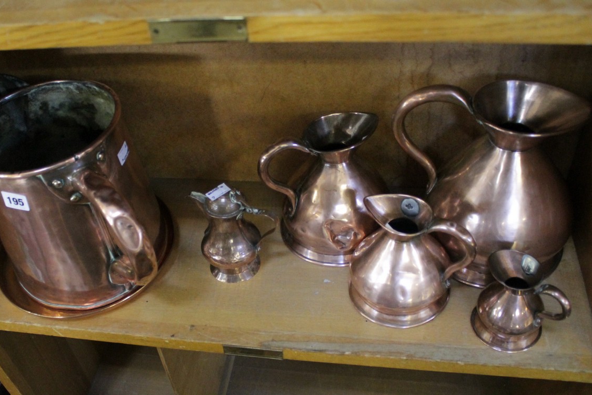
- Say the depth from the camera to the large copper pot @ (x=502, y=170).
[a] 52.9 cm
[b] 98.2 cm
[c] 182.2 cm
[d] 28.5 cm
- [b] 98.2 cm
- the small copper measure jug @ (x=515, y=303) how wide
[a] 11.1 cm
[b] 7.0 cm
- [a] 11.1 cm
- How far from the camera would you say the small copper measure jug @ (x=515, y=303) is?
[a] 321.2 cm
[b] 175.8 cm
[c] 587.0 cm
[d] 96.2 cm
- [d] 96.2 cm
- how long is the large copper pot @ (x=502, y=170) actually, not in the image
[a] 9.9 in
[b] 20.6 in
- [a] 9.9 in
